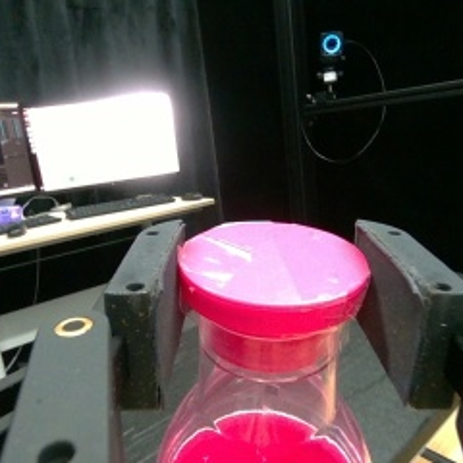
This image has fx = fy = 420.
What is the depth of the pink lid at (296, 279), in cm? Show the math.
Actual size ≈ 3.7 cm
Opposite edges: (180, 279), (369, 279)
Size in pixels = 369 − 180 = 189 px
Distance from the camera = focal length × actual size / size in pixels = 420 × 3.7 / 189 = 8.2 cm
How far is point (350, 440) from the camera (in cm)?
9.1
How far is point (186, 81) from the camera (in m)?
2.274
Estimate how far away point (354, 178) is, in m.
1.467
